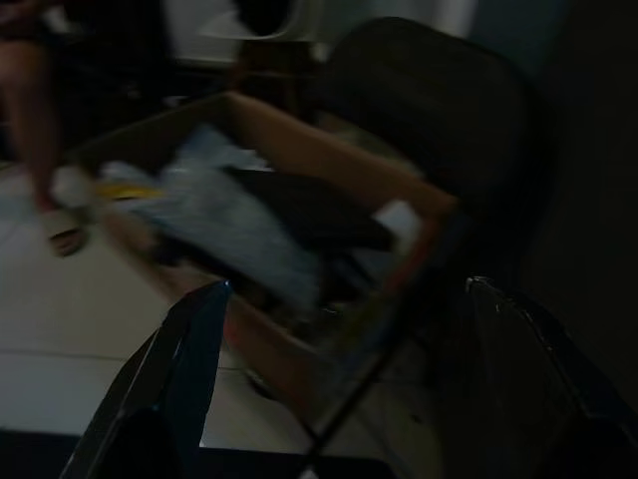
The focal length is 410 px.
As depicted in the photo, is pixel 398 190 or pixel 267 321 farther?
pixel 398 190

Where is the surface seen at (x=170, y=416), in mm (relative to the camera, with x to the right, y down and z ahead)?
(-26, 32, 70)

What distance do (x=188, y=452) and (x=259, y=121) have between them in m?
0.698

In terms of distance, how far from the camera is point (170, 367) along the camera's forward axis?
2.86 inches

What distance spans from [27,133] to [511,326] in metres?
1.252

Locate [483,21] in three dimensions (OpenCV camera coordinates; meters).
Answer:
(0.235, -0.303, 0.580)

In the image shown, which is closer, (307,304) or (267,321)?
(267,321)

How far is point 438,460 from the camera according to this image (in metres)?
0.828

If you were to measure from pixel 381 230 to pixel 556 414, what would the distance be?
46.4 cm

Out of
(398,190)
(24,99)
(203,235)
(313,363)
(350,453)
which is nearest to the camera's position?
(313,363)

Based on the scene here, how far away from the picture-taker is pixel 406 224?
1.877 feet

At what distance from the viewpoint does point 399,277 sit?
487 mm

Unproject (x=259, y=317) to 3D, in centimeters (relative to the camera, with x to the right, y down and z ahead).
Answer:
(-5.8, 8.1, 39.4)

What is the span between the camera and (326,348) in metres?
0.382

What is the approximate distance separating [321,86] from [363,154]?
194mm

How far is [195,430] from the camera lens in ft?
0.270

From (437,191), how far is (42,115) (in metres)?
0.997

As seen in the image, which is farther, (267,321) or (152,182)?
(152,182)

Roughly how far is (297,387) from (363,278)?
163mm

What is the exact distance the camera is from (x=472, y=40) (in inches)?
23.46

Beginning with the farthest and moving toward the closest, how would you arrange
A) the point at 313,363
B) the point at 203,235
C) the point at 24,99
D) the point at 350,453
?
the point at 24,99 → the point at 350,453 → the point at 203,235 → the point at 313,363

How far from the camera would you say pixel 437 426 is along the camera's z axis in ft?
2.820

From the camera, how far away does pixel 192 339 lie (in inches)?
3.28
